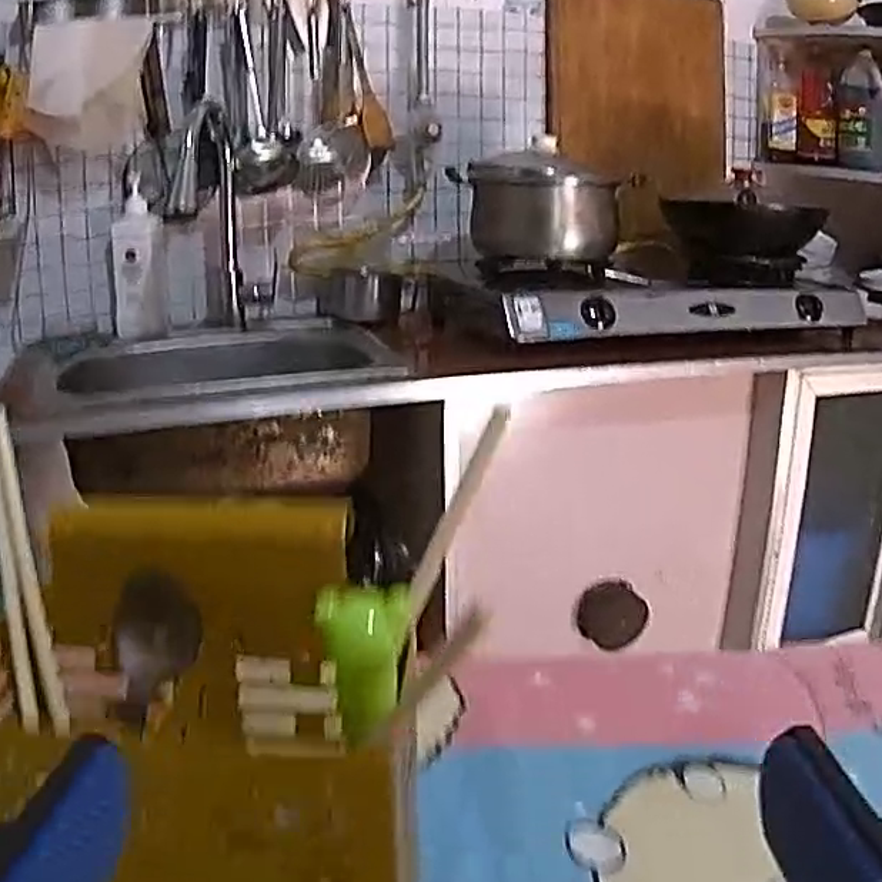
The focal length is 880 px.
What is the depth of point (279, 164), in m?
1.405
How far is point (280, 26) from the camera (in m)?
1.376
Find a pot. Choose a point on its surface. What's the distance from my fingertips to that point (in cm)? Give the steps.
Where the fingertips would meet: at (447, 732), depth ≈ 12.9 cm
Pot: at (535, 207), depth ≈ 128.8 cm
Ahead = object depth − fingertip depth = 128.8 − 12.9 = 115.9 cm
Right of the fingertips ≈ 14.4 cm
Down from the fingertips ≈ -46.6 cm
Total distance = √(ahead² + right² + down²) = √(115.9² + 14.4² + (-46.6)²) = 125.7 cm
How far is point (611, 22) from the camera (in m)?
1.589
